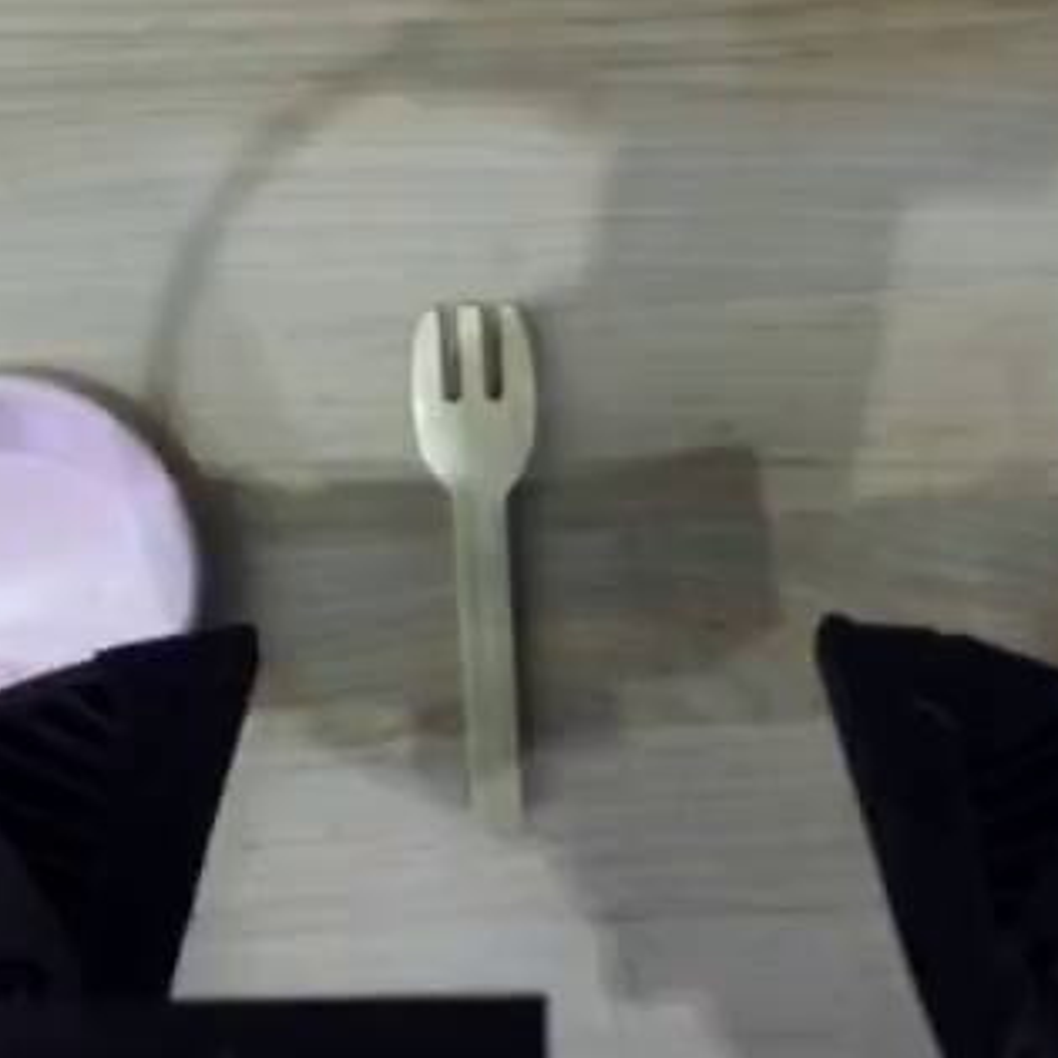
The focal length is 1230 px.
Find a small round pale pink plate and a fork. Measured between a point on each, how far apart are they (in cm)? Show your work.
Small round pale pink plate: at (8, 522), depth: about 25.5 cm
Fork: at (478, 404), depth: about 25.2 cm
Difference in the image plane: about 10.0 cm
Depth difference = 25.5 - 25.2 = 0.3 cm
Distance = sqrt(difference in the image plane^2 + depth difference^2) = sqrt(10.0^2 + 0.3^2) = 10.0 cm
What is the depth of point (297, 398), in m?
0.253
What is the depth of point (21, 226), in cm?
24.8
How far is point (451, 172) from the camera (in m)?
0.244
